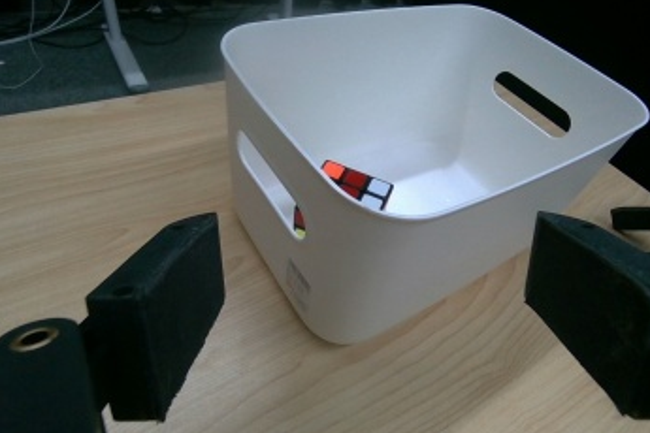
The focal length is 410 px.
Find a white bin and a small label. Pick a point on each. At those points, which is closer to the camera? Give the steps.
White bin: at (360, 89), depth ≈ 35.0 cm
Small label: at (294, 279), depth ≈ 25.4 cm
Comparison: 25.4 < 35.0
Answer: small label
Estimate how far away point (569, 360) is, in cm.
30.8
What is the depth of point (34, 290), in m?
0.269
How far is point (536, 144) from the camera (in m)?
0.359
